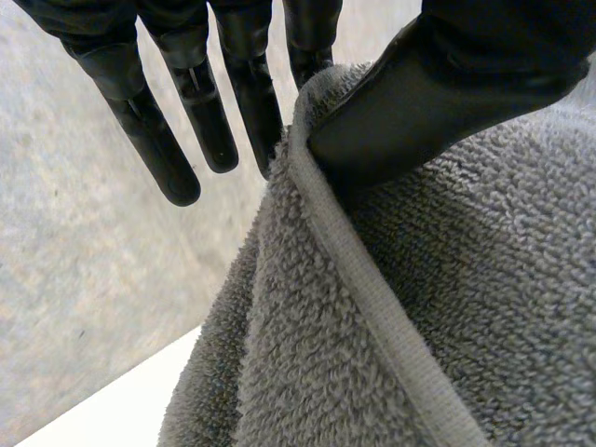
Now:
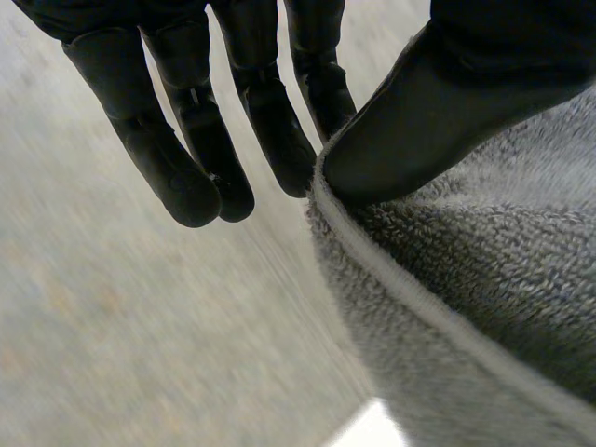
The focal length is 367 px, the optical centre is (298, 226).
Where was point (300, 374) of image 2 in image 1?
[152, 279]
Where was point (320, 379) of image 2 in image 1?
[173, 286]
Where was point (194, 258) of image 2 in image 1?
[47, 143]
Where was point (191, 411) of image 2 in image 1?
[25, 298]
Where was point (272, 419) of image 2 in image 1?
[116, 316]
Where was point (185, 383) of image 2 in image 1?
[21, 270]
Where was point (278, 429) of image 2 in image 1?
[121, 326]
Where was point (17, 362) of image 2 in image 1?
out of view
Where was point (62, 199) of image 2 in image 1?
out of view
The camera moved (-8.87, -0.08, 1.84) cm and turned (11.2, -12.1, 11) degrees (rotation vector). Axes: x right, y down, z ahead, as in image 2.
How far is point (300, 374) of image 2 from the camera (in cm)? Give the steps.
Match in image 1: (152, 279)
Lens distortion: small
With the camera's turn undone = (152, 279) rotated by (-11.2, 12.1, -11) degrees = (250, 370)
Parallax in x = 250 - 300 = -50 px
Pixels from centre = 250 - 298 = -48 px
Depth = (focal length * move right - pixels from centre * move ahead) / parallax = (367 * (-8.87) - (-48) * 1.84) / (-50) = (-3255.29 - (-88.32)) / (-50) = -3166.97 / (-50) = 63.3 cm
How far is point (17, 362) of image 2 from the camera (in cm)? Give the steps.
Match in image 1: out of view, so can't triangulate
Estimated depth: about 50.1 cm
